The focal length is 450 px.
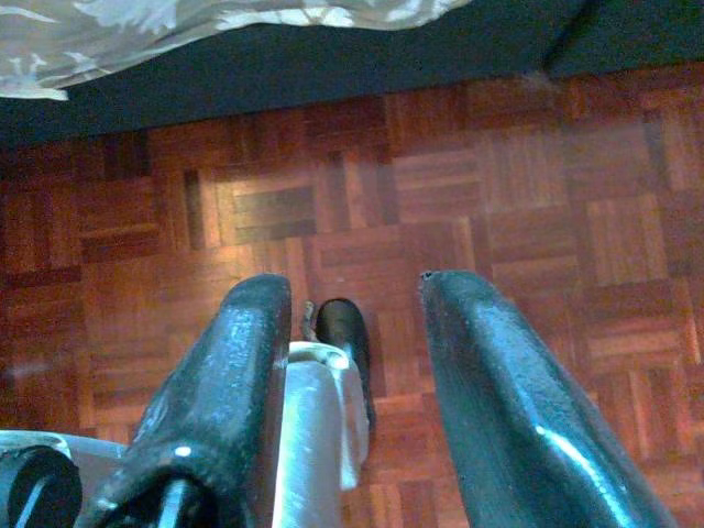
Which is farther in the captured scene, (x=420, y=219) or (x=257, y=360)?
(x=420, y=219)

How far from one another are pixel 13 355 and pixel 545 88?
97.3 centimetres

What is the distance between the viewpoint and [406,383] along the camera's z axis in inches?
27.12

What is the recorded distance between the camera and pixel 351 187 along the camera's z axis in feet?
2.30

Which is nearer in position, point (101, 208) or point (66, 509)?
point (66, 509)

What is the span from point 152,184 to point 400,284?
1.434 ft

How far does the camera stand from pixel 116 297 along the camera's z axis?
717 mm

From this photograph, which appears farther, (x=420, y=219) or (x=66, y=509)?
(x=420, y=219)

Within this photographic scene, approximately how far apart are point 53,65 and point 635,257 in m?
0.82

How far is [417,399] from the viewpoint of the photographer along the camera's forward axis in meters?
0.69

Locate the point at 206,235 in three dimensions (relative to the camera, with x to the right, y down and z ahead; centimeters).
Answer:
(-23.6, -4.3, 71.2)

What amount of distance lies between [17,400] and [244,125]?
1.942ft

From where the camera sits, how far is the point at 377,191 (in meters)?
0.70

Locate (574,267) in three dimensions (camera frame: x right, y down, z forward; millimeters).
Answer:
(352, 9, 689)

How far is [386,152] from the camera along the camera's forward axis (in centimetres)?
70.2

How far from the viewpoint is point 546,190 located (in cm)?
69.2

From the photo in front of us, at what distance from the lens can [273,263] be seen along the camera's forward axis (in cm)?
70.6
